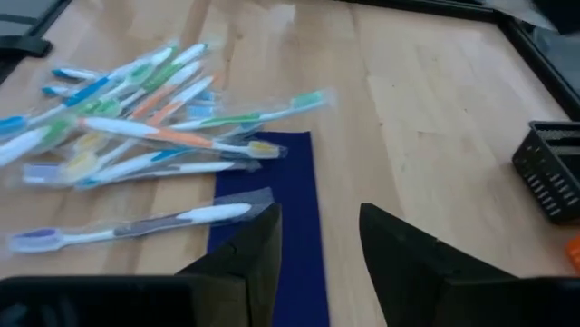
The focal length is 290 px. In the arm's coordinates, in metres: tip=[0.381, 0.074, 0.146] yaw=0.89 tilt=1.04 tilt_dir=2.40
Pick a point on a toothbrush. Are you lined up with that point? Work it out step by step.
Toothbrush: pixel (43, 240)
Going straight down, the gripper lands at: (285, 308)
Error right in the picture ≈ -0.180 m
Error up in the picture ≈ 0.035 m
Picture right, in the arm's axes = (cos(yaw), sin(yaw)) = (cos(0.89), sin(0.89)) = (0.629, 0.777)
Picture up, in the arm's axes = (-sin(yaw), cos(yaw)) = (-0.777, 0.629)
Move = error right * picture right + error up * picture up = -0.180 * (0.629, 0.777) + 0.035 * (-0.777, 0.629) = (-0.140, -0.118) m
Goal = tip + move = (0.381, 0.074) + (-0.140, -0.118) = (0.241, -0.044) m
Distance to move = sqrt((-0.140)^2 + (-0.118)^2) = 0.183 m
Lined up (within 0.02 m)? 0.183 >= 0.02, so no
